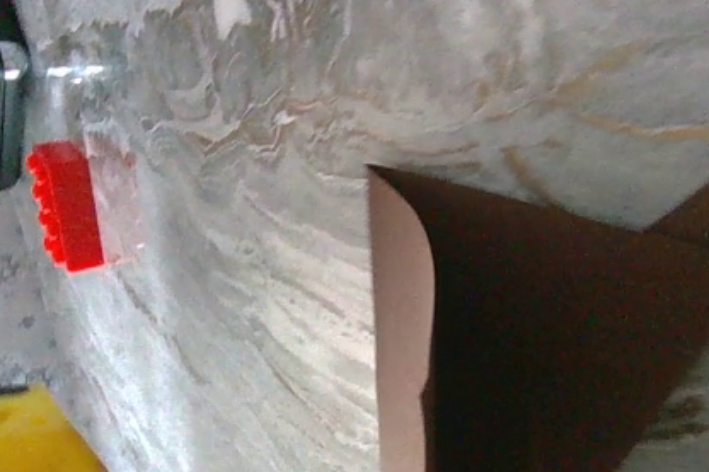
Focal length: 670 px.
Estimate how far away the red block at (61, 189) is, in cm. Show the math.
True span ≈ 6.9 cm
Edges: (54, 141), (74, 271)
Span in the image = √((74 - 54)² + (271 - 141)²) = 132 px
Depth = focal length · true span / span in the image = 670 · 6.9 / 132 = 35.0 cm
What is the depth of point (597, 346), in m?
0.102
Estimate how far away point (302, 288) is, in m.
0.186
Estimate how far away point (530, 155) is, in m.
0.109
